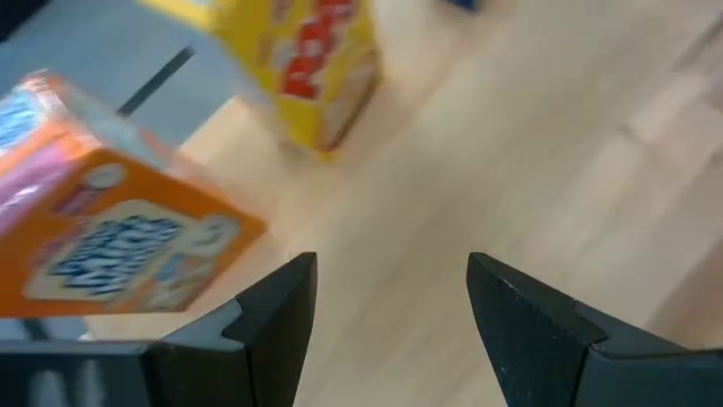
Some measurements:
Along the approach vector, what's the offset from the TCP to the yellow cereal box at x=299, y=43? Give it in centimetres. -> Close to 6.2 centimetres.
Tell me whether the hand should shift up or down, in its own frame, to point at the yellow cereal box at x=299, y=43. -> Go up.
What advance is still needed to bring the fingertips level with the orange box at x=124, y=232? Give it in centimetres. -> I'd say 2.3 centimetres.
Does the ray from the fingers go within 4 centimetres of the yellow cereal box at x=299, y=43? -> nope
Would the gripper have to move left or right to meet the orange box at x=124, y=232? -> Hmm, left.
